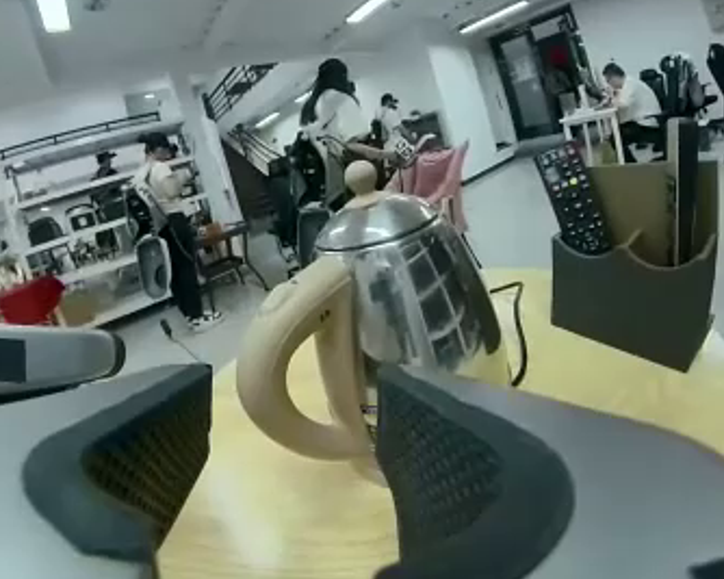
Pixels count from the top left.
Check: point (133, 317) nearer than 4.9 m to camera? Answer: yep
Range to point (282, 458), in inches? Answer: 12 in
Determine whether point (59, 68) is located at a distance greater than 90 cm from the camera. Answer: yep
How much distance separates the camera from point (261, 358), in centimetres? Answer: 18 cm
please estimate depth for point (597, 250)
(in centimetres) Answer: 32 cm
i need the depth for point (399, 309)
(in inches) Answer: 8 in
